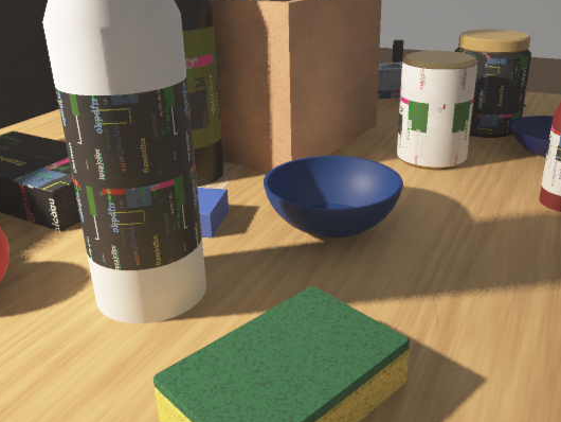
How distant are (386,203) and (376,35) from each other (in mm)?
315

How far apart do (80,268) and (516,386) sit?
310 millimetres

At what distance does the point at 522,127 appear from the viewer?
65.9 cm

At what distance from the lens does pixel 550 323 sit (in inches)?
14.35

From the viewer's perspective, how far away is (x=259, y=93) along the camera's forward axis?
57.2 centimetres

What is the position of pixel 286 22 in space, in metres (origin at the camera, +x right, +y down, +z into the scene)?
(0.005, -0.172, 0.524)

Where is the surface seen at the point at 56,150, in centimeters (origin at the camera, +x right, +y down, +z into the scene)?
(-22.0, -6.0, 56.9)

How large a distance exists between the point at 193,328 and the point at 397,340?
0.134 meters

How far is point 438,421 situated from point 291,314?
0.095 meters

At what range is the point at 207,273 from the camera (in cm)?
43.0

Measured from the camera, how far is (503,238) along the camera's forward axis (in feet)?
1.525

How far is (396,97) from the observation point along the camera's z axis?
2.796 ft

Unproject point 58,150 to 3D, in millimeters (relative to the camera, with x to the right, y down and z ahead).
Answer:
(-218, -60, 569)

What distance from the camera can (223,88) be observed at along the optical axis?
595mm

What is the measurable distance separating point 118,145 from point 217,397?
0.147 meters

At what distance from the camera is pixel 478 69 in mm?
650

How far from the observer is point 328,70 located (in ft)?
1.980
